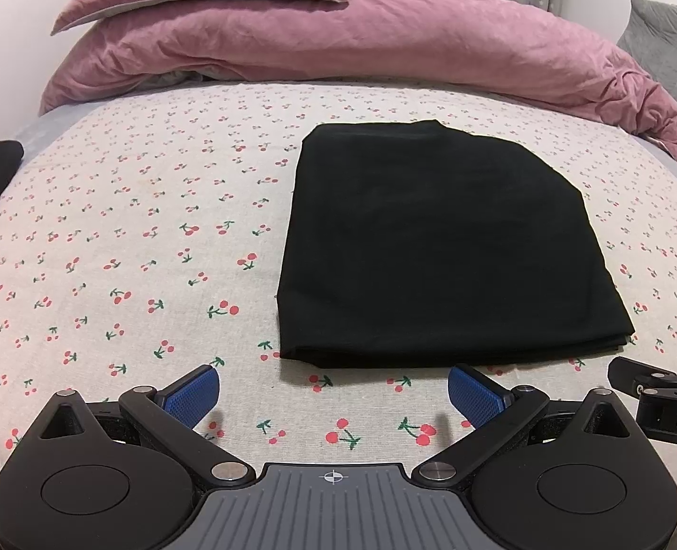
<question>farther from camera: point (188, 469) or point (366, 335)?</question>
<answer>point (366, 335)</answer>
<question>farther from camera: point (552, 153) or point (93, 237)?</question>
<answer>point (552, 153)</answer>
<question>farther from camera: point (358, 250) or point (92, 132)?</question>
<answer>point (92, 132)</answer>
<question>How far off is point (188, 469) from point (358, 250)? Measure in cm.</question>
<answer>16.4 centimetres</answer>
